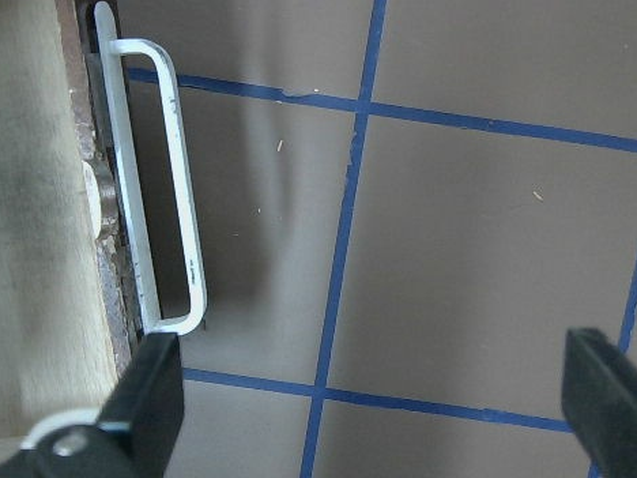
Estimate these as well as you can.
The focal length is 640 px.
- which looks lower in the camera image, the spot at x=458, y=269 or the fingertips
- the fingertips
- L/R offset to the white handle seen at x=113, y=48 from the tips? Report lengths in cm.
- left by 12.7 cm
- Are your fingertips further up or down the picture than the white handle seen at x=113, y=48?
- down
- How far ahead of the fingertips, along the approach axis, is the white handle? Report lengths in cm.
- 19.2 cm
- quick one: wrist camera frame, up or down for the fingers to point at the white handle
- up
